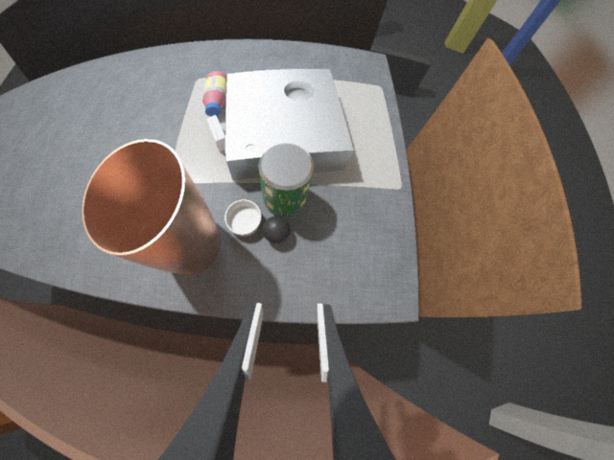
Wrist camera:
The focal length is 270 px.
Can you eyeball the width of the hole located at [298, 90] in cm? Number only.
5.5
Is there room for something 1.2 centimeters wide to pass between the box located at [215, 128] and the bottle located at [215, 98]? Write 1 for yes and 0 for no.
1
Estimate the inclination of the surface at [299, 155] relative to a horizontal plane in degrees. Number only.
1
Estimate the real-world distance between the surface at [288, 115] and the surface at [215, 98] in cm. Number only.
16.1
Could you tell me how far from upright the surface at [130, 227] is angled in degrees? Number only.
2
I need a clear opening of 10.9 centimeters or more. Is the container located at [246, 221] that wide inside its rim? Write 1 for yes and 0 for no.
0
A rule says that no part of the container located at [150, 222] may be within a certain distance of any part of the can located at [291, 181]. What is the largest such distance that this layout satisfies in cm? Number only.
8.0
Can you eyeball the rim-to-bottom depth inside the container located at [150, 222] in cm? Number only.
20.0
